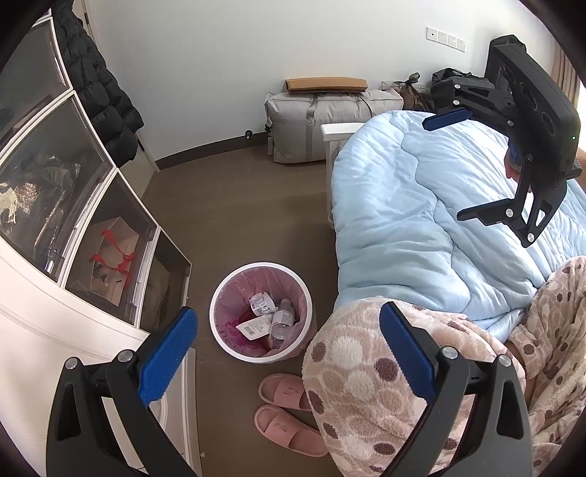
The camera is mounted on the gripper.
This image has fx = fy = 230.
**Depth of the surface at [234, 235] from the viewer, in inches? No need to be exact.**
39 inches

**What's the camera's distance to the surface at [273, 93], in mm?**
949 millimetres

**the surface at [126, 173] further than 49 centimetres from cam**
yes

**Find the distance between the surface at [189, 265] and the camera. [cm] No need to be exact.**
92 centimetres

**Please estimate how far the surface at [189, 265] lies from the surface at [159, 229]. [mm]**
259 millimetres

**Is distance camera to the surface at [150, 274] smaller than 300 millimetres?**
no

